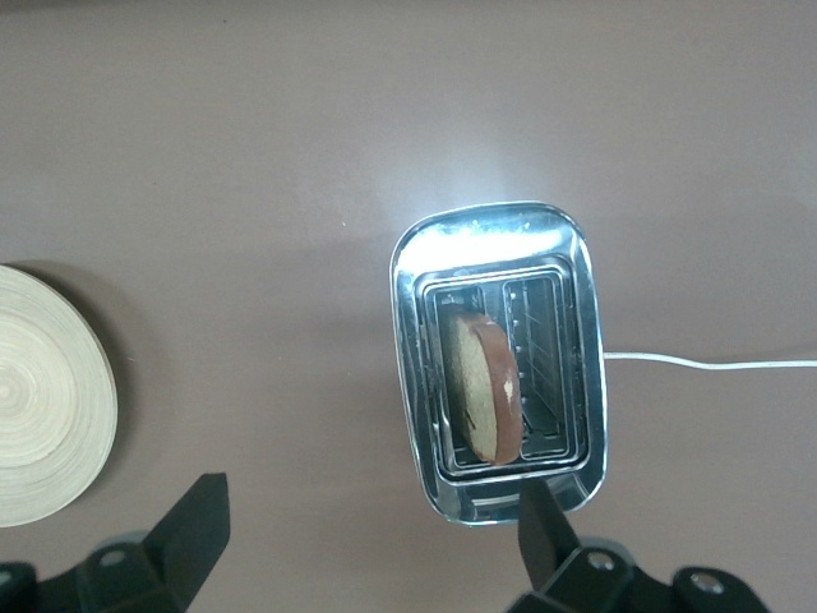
### If we only count the gripper's forward direction, how far is the toaster @ (541, 351) from the fingertips?
A: 110 cm B: 54 cm C: 27 cm D: 13 cm
C: 27 cm

### Is the toaster @ (541, 351) on the gripper's right or left side?
A: right B: left
A: right

